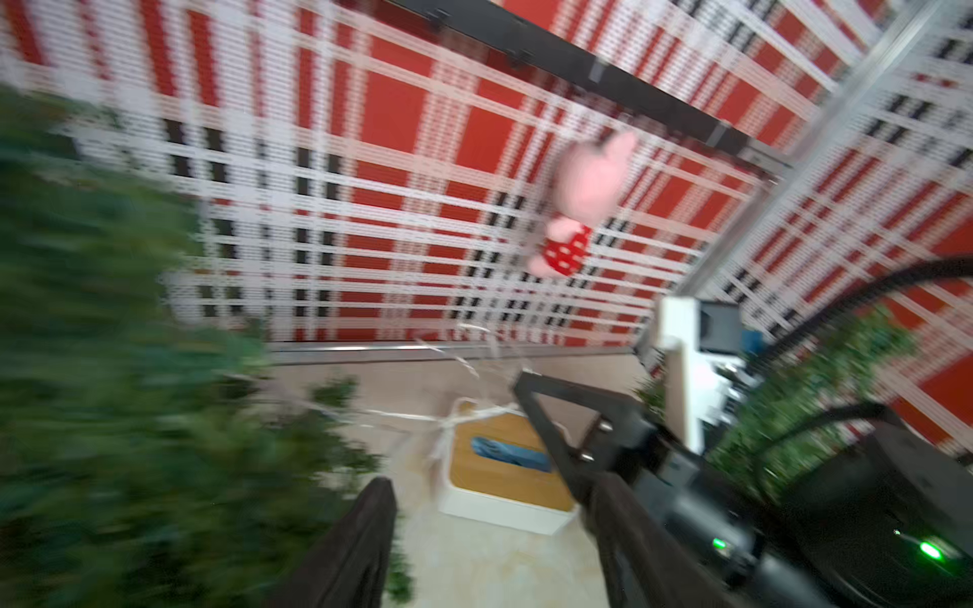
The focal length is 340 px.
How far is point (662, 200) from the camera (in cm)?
60.0
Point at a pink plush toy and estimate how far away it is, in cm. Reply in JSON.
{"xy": [593, 169], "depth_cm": 40.3}
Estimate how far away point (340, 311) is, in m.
0.554
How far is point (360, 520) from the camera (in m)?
0.078
